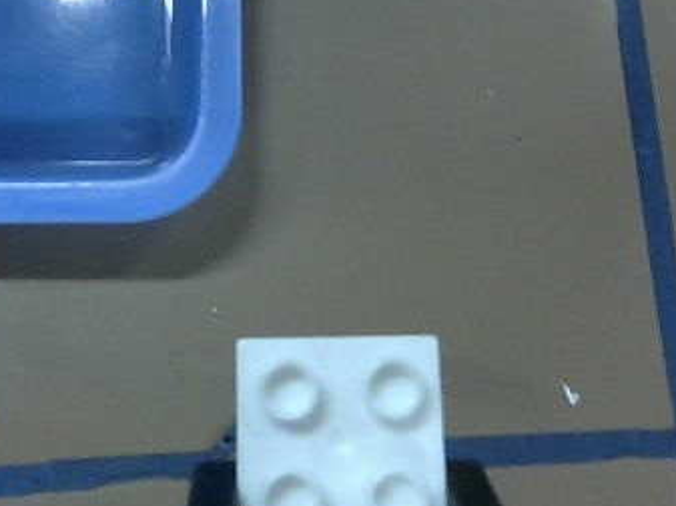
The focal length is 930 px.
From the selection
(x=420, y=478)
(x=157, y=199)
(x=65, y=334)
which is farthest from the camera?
(x=65, y=334)

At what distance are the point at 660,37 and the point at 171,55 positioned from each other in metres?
0.180

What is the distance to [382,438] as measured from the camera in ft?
0.484

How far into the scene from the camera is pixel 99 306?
312 millimetres

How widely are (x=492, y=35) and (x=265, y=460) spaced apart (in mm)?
233

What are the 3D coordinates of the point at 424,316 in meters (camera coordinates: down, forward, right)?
(0.021, 0.323, 0.029)

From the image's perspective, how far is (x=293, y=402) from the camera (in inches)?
5.79

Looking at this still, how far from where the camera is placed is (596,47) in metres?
0.342

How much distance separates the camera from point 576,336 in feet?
1.072

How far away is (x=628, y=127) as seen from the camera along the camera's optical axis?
0.339m

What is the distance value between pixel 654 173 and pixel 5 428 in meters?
0.241

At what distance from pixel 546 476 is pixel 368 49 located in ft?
0.522

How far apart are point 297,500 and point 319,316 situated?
0.576ft

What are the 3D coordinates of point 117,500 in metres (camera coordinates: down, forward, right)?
(0.080, 0.305, -0.072)

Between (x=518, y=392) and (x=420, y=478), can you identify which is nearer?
(x=420, y=478)

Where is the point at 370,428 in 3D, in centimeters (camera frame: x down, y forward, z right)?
(2.7, 14.8, 0.5)

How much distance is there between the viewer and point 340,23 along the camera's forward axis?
33.4 cm

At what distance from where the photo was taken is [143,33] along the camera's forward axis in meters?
0.324

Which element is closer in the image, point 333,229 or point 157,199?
point 157,199

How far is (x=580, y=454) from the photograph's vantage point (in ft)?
1.055

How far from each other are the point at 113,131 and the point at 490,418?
0.162 m

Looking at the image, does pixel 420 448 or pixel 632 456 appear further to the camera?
pixel 632 456

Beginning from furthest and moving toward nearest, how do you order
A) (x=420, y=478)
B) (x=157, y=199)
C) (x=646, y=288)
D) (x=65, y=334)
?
(x=646, y=288) > (x=65, y=334) > (x=157, y=199) > (x=420, y=478)
